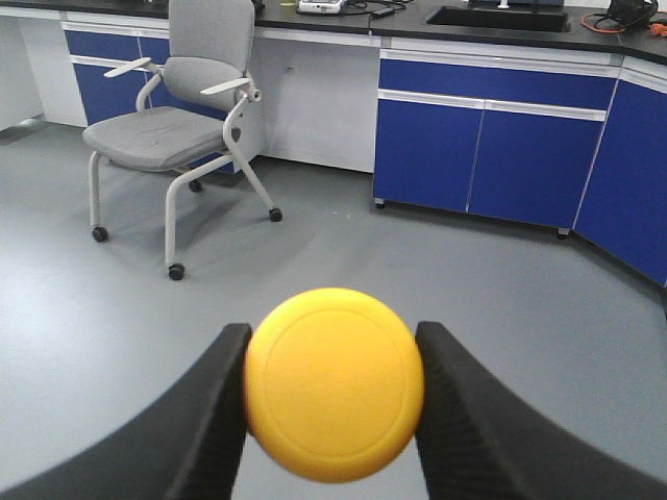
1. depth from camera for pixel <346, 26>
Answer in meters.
1.83 m
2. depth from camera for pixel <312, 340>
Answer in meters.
0.10 m
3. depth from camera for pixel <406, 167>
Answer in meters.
2.05 m
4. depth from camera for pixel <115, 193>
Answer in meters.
2.37 m
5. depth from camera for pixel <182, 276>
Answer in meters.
1.82 m
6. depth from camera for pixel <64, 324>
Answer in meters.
1.62 m
